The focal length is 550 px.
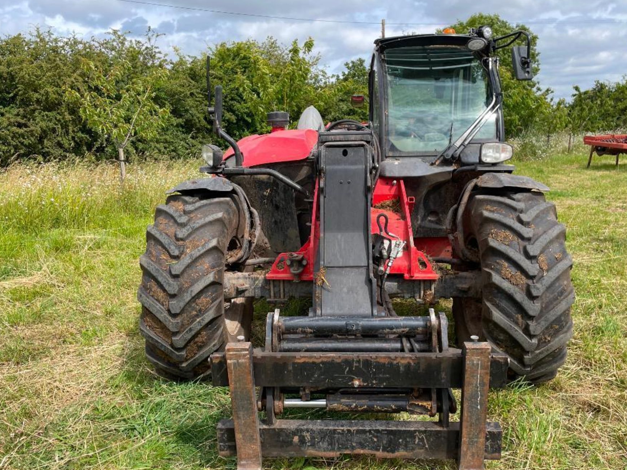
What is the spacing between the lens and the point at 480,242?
10.5 feet

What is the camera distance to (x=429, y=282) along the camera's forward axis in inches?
133

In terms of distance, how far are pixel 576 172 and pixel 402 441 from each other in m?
17.5

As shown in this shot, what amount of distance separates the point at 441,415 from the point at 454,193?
7.32 feet

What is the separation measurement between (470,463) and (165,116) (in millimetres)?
10967

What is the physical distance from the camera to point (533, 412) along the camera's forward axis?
3125mm

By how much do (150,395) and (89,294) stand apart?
2404 millimetres

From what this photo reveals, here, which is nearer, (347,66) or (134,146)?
(134,146)

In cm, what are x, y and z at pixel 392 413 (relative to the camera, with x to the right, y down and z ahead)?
(41, 93, 284)

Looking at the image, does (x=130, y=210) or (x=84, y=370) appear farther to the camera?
(x=130, y=210)

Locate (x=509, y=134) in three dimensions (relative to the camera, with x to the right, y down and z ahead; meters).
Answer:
(9.52, -4.88, 26.50)

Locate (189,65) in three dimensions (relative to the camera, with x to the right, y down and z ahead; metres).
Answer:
(-5.49, -7.53, 24.39)

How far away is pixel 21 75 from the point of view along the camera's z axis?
18.8 m

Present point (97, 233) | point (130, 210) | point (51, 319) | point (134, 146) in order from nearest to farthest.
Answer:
point (51, 319)
point (97, 233)
point (130, 210)
point (134, 146)

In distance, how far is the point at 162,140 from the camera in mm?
20883

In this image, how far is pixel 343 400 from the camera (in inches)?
101

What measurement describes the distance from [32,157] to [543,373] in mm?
19037

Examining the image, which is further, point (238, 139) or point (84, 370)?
point (238, 139)

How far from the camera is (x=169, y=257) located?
3.20 m

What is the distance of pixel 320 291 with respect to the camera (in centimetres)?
295

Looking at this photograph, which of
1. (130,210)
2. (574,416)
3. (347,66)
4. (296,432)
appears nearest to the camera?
(296,432)

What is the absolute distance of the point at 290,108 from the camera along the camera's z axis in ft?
49.2

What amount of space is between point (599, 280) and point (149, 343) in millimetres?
4406
